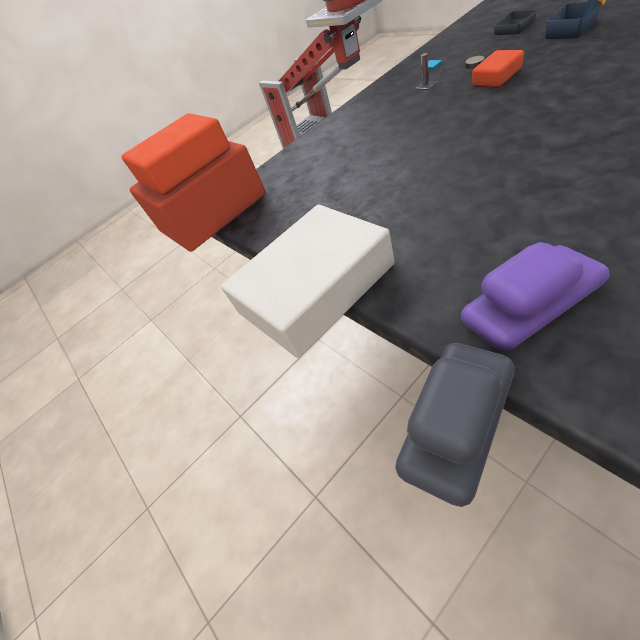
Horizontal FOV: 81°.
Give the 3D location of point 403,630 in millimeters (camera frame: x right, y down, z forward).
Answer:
(213, 792, 947)

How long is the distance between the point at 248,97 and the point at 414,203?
10.306 feet

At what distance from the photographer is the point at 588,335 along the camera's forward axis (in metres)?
0.54

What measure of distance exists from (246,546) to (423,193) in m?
1.16

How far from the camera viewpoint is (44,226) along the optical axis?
2.72m

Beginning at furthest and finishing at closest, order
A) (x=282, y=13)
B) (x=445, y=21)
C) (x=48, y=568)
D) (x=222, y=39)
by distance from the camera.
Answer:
1. (x=445, y=21)
2. (x=282, y=13)
3. (x=222, y=39)
4. (x=48, y=568)

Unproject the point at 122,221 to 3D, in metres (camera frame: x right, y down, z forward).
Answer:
(-1.540, -0.768, 2.892)

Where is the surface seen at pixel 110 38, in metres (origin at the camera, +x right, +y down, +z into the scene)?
(-1.422, -1.911, 2.518)

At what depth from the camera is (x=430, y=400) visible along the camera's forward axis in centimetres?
45.6

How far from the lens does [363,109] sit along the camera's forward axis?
1.23 m

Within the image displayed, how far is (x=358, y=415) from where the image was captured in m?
1.34

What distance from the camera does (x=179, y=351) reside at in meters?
1.81

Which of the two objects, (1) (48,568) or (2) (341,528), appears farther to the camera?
(1) (48,568)

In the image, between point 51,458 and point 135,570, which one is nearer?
point 135,570

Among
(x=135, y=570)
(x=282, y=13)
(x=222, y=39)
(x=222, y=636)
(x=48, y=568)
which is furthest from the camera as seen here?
(x=282, y=13)

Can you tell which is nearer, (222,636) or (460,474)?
(460,474)

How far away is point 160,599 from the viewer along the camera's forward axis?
1.15 meters

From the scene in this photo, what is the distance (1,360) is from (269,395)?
1.81 meters

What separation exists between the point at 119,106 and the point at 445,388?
3230 millimetres

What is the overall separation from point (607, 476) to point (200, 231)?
129.2 cm

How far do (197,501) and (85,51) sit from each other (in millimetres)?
2907

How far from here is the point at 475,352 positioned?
1.751ft

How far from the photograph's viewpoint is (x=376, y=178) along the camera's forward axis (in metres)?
0.96
